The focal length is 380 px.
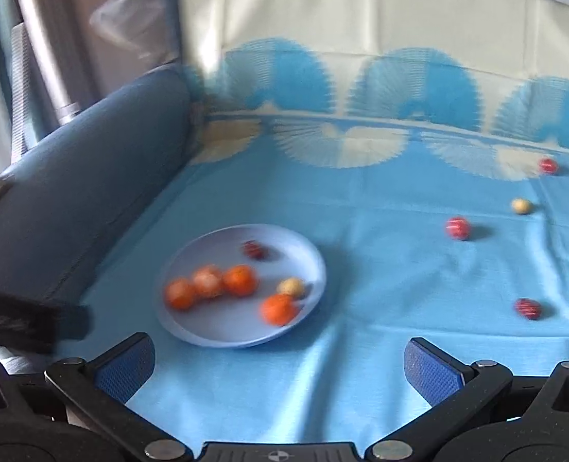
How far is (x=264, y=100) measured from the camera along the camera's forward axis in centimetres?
74.6

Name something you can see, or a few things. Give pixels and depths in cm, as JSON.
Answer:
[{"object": "dark red date", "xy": [528, 308], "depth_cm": 36.0}, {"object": "pale fruit", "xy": [521, 206], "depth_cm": 49.1}, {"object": "pale blue plate", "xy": [201, 331], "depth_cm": 39.9}, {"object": "red fruit", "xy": [457, 228], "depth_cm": 47.5}]

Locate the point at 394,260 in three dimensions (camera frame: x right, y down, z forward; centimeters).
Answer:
(13.7, 3.5, 46.6)

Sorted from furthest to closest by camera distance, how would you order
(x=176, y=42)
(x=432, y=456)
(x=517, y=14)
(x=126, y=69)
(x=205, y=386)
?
(x=126, y=69)
(x=176, y=42)
(x=517, y=14)
(x=205, y=386)
(x=432, y=456)

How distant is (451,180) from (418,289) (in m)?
0.250

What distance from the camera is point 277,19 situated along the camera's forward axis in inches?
26.28

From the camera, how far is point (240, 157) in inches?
28.06

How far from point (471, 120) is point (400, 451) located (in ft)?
2.444

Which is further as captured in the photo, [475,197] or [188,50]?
[188,50]

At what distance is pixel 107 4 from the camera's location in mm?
672

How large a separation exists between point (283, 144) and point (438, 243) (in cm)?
36.8

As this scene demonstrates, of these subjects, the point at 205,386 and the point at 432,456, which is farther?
the point at 205,386

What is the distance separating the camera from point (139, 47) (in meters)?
0.772

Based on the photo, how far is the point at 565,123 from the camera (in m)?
0.602

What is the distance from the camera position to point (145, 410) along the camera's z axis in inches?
13.25

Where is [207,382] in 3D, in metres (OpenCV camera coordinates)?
(-0.077, 0.150, 0.358)

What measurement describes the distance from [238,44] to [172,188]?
318 millimetres

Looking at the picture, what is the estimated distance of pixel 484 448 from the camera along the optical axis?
0.170ft
